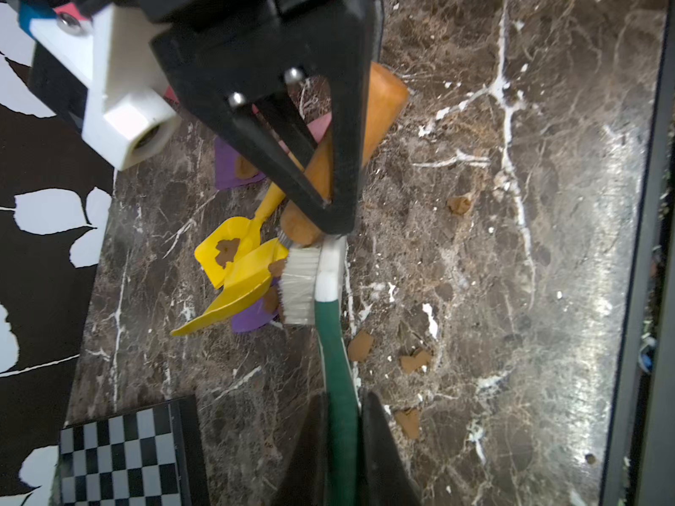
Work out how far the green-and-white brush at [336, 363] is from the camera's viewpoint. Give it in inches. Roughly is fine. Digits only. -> 4
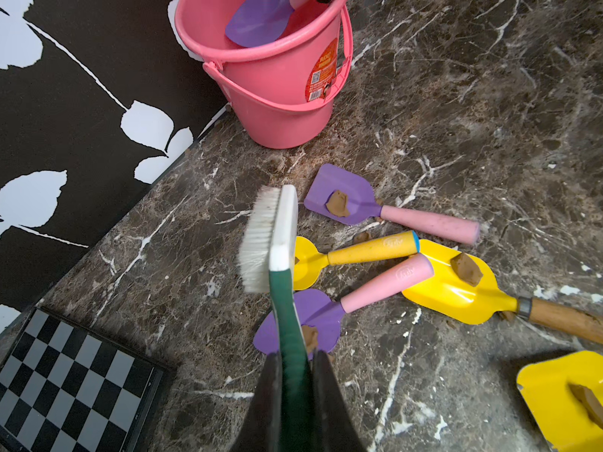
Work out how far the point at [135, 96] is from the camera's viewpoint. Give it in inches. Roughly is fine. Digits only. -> 16
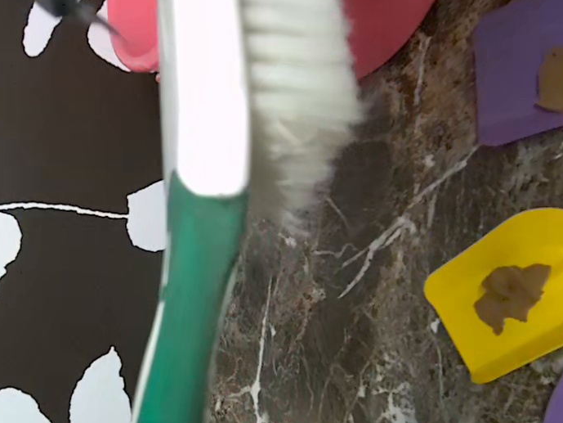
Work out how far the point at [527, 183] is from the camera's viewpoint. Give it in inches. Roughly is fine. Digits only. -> 14
